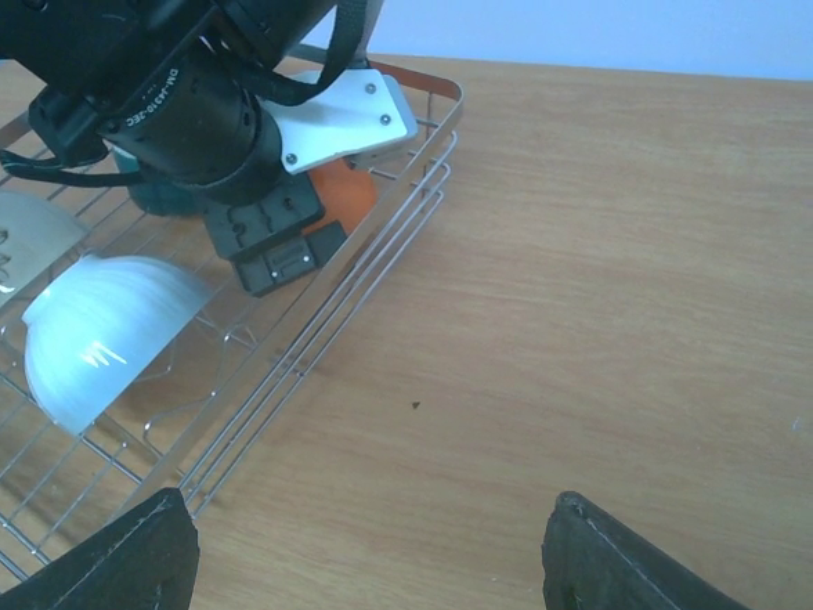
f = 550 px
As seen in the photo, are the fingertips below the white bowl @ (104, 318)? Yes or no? Yes.
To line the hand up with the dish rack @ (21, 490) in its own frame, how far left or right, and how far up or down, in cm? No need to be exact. In the gripper frame, pointing the fingers straight at the dish rack @ (21, 490) calls for a shift of 23 cm to the left and 18 cm down.
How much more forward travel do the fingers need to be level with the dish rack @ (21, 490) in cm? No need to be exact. For the fingertips to be even with the dish rack, the arm must advance 20 cm.
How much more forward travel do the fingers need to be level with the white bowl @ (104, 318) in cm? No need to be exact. For the fingertips to be even with the white bowl, the arm must advance 18 cm.
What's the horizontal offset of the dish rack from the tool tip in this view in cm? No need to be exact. The left/right gap between the gripper fingers and the dish rack measures 23 cm to the left.
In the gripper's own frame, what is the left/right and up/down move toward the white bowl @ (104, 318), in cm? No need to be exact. The in-plane displacement from the gripper axis to the white bowl @ (104, 318) amounts to 14 cm to the left and 4 cm down.
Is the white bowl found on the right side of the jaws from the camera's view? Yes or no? No
